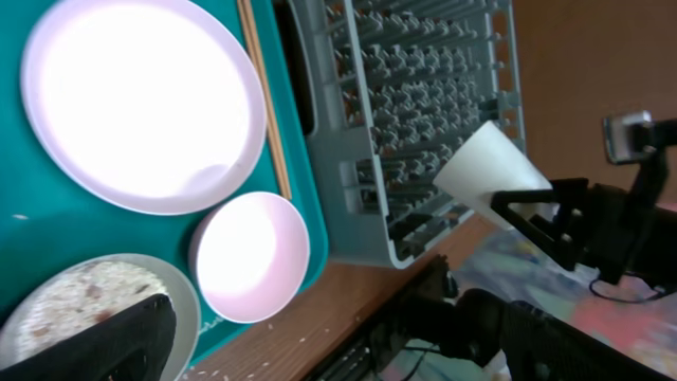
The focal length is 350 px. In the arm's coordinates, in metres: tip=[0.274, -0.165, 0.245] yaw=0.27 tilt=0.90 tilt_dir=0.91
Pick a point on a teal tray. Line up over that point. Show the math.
Teal tray: at (76, 229)
Going straight down, the gripper lands at: (114, 238)
Offset right in the image ≈ -0.025 m
Offset up in the image ≈ 0.009 m
Image right, in the arm's axes = (cos(yaw), sin(yaw)) = (cos(0.27), sin(0.27)) = (0.964, 0.267)
Image up, in the arm's axes = (-sin(yaw), cos(yaw)) = (-0.267, 0.964)
Move = offset right · image right + offset up · image up = -0.025 · (0.964, 0.267) + 0.009 · (-0.267, 0.964) = (-0.027, 0.002) m
Goal = tip + move = (0.274, -0.165) + (-0.027, 0.002) = (0.247, -0.163) m
Distance to move = √((-0.027)² + 0.002²) = 0.027 m
Lined up before moving (within 0.02 m)? 0.027 ≥ 0.02, so no
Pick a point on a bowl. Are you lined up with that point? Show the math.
Bowl: at (250, 247)
Going straight down, the gripper lands at: (114, 238)
Offset right in the image ≈ 0.120 m
Offset up in the image ≈ -0.016 m
Image right, in the arm's axes = (cos(yaw), sin(yaw)) = (cos(0.27), sin(0.27)) = (0.964, 0.267)
Image up, in the arm's axes = (-sin(yaw), cos(yaw)) = (-0.267, 0.964)
Move = offset right · image right + offset up · image up = 0.120 · (0.964, 0.267) + (-0.016) · (-0.267, 0.964) = (0.120, 0.017) m
Goal = tip + move = (0.274, -0.165) + (0.120, 0.017) = (0.394, -0.148) m
Distance to move = √(0.120² + 0.017²) = 0.121 m
Lined up (within 0.02 m)? 0.121 ≥ 0.02, so no
